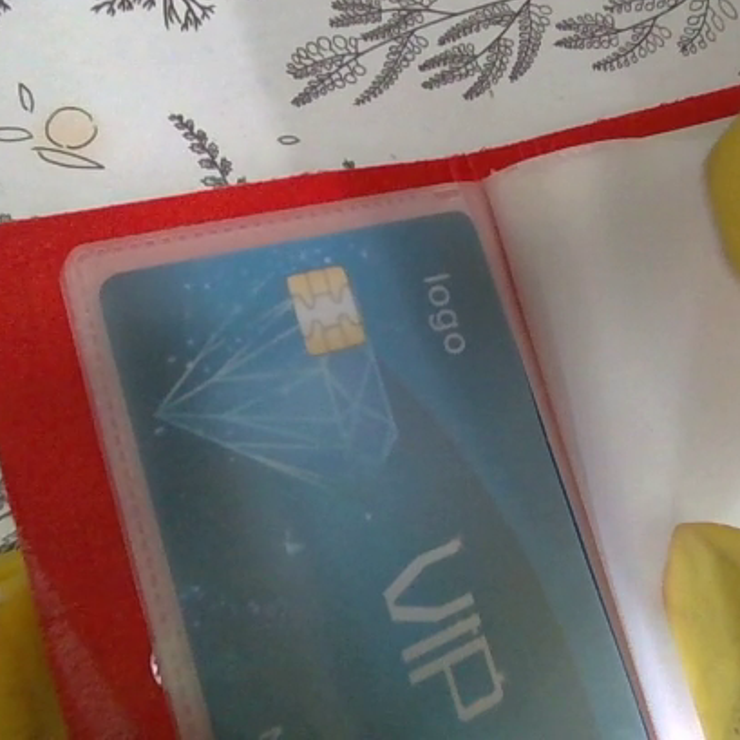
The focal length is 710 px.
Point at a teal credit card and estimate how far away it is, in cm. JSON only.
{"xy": [370, 536], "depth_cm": 8.7}
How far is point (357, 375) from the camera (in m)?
0.092
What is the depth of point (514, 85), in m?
0.123
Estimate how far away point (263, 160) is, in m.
0.113
